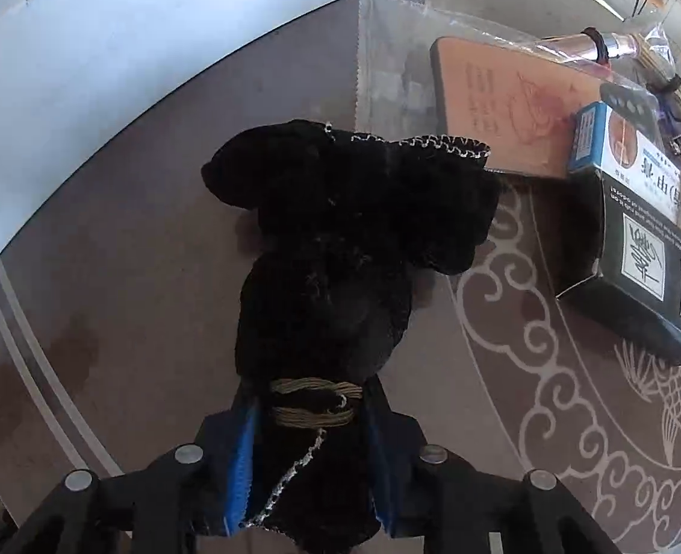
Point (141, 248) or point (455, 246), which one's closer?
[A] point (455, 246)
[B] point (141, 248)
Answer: [A]
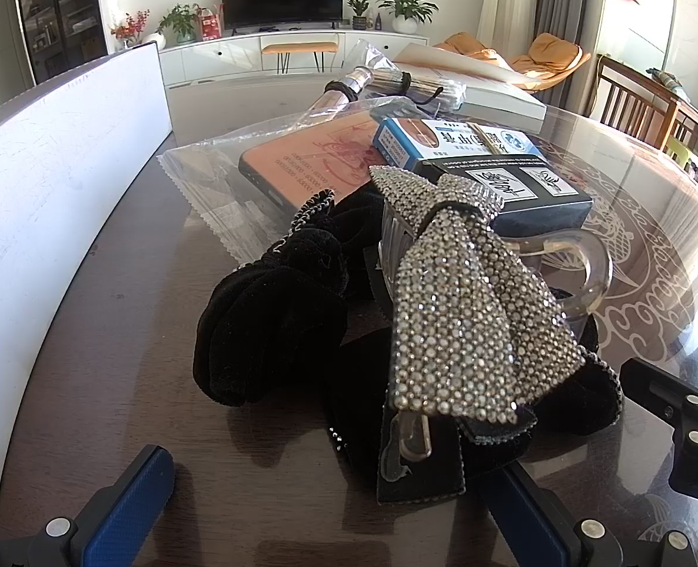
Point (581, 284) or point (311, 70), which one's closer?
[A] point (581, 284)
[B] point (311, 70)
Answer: [A]
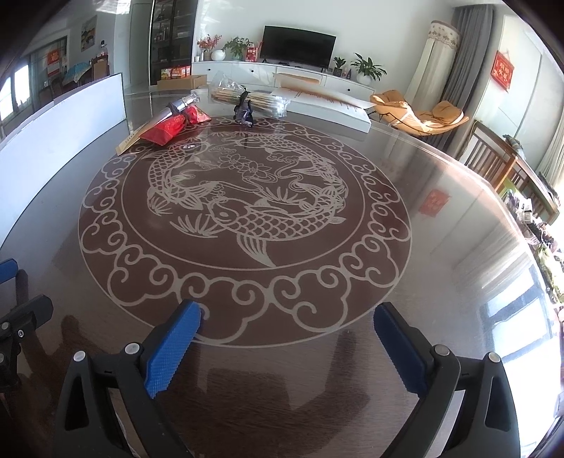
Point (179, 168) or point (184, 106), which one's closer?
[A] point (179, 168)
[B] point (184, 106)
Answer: [A]
